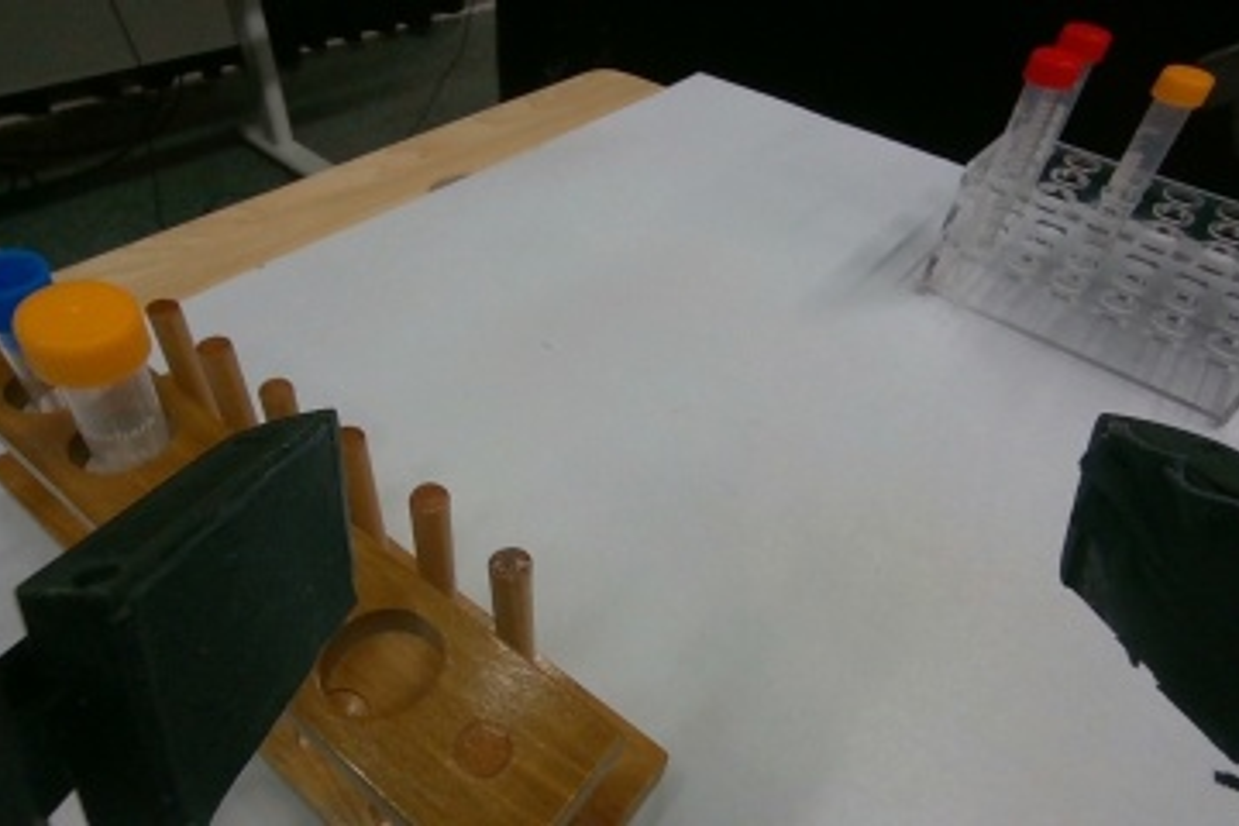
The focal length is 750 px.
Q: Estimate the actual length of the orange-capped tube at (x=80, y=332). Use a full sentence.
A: Judging from the image, the orange-capped tube at (x=80, y=332) is about 1.6 inches long.
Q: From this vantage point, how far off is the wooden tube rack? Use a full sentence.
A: In camera coordinates, the wooden tube rack has a depth of 5.2 inches.
